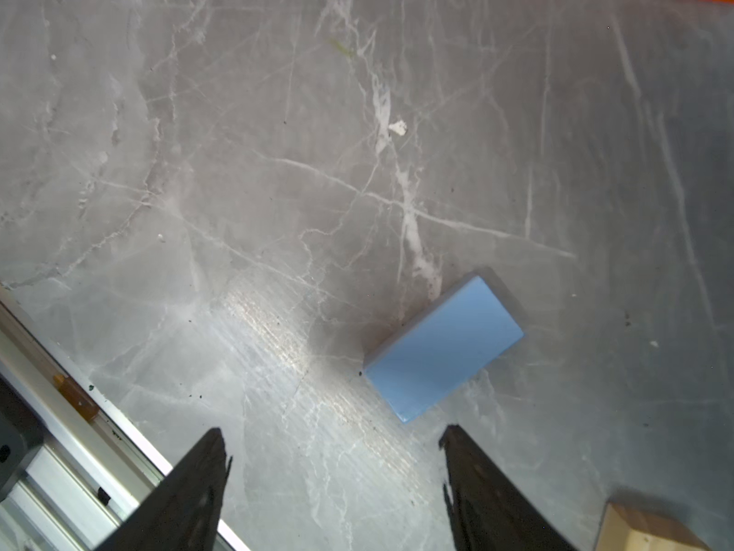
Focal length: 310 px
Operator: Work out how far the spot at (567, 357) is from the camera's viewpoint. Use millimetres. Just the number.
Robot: 144
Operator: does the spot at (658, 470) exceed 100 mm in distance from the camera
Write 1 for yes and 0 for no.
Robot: 1
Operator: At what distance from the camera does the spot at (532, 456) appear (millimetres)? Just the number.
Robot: 148
